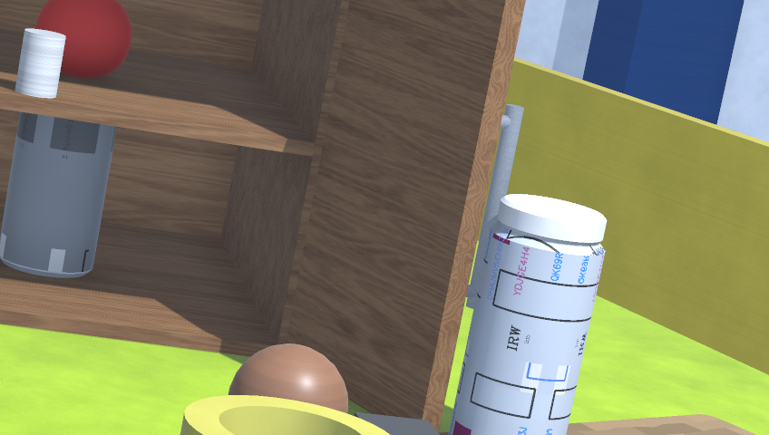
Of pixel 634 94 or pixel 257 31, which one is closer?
pixel 257 31

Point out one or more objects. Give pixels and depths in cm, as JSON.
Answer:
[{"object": "cylinder", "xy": [40, 62], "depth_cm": 135.6}]

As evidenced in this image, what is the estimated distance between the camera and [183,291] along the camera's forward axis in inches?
59.69

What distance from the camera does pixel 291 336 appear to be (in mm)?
1409

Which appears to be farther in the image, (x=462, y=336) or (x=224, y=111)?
(x=462, y=336)

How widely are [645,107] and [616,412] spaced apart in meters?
0.456

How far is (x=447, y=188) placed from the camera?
1274mm

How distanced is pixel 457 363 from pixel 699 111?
8.207 ft

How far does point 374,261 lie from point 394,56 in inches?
4.95

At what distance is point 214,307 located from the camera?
4.878ft

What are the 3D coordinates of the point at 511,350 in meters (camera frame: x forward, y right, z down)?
(1.257, 0.073, 0.077)

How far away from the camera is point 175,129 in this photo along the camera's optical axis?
137.1 centimetres

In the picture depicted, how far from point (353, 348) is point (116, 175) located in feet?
1.312

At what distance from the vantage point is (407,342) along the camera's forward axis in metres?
1.300

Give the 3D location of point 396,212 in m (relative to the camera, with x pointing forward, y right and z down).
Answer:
(1.317, 0.007, -0.003)

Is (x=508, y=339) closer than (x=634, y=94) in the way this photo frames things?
Yes

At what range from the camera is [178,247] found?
64.93 inches

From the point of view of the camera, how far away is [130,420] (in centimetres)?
123.1
